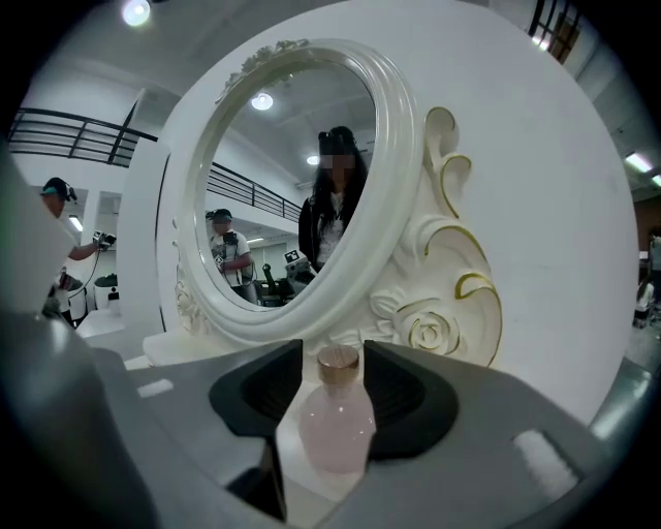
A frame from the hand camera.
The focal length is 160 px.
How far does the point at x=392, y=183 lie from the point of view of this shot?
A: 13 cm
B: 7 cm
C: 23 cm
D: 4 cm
A
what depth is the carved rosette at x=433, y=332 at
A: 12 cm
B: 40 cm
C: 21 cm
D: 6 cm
A
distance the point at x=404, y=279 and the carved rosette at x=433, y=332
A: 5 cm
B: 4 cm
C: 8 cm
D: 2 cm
A
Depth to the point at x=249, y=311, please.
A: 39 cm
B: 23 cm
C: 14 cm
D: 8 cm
B
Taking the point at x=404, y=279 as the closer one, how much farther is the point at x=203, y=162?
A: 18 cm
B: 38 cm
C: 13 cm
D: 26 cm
A
